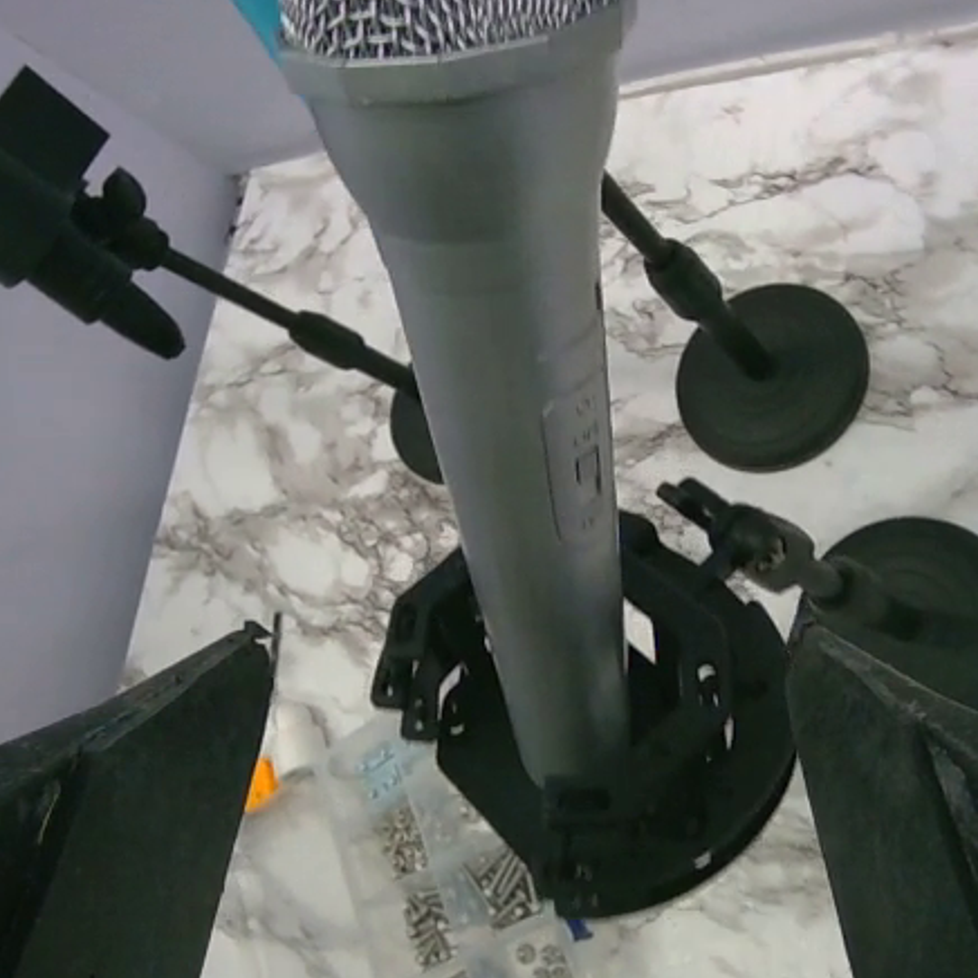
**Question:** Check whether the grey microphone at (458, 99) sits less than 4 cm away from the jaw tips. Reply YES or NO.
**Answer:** NO

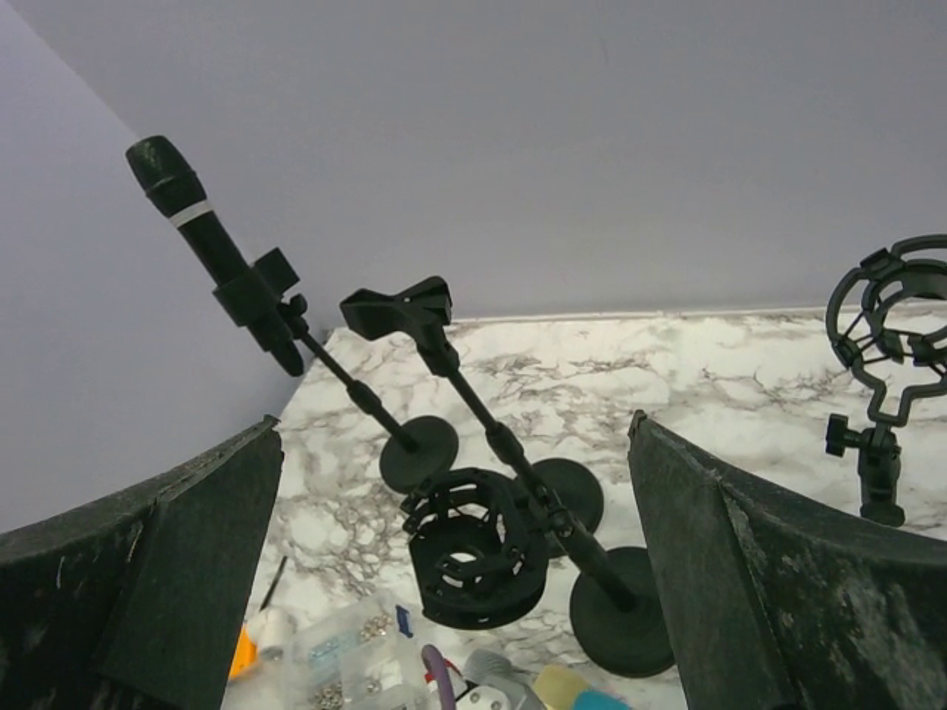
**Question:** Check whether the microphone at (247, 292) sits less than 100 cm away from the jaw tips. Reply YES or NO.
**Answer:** YES

